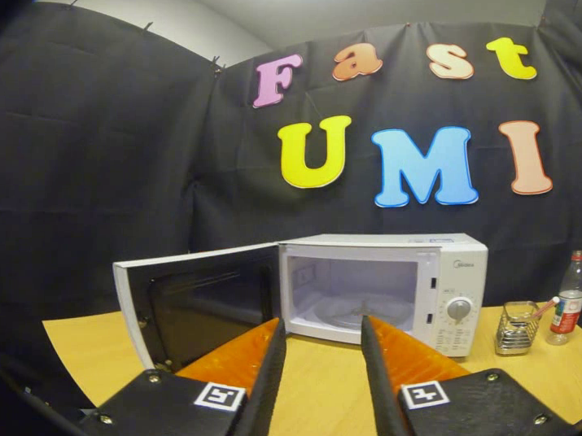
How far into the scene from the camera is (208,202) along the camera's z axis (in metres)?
1.170

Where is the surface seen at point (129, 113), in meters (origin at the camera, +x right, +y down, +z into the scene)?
(-0.740, -0.521, 0.947)

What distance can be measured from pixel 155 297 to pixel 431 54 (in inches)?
47.98

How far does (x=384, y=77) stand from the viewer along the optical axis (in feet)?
2.830

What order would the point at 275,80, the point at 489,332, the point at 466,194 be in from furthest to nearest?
the point at 275,80, the point at 466,194, the point at 489,332

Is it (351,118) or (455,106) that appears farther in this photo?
(351,118)

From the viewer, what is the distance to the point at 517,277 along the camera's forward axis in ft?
1.878

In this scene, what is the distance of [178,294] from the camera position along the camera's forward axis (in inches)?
11.65

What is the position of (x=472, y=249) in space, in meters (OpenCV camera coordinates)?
(0.259, 0.054, 0.318)

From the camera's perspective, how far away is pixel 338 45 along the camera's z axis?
39.07 inches

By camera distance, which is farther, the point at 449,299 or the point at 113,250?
the point at 113,250

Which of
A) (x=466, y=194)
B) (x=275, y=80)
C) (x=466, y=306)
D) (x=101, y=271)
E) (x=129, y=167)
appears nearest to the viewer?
(x=466, y=306)

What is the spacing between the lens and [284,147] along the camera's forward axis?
1043 millimetres

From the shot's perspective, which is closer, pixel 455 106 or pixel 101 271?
pixel 455 106

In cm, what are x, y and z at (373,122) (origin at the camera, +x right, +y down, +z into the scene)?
(28.6, -39.6, 86.9)

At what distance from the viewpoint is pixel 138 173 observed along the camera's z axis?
3.287 feet

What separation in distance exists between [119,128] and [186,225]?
598 millimetres

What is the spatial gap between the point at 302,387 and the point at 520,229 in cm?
76.8

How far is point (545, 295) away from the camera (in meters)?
0.506

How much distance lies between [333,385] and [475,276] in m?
0.292

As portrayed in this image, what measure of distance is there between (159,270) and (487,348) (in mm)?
563

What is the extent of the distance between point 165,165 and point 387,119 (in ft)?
3.133

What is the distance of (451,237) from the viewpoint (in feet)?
1.564
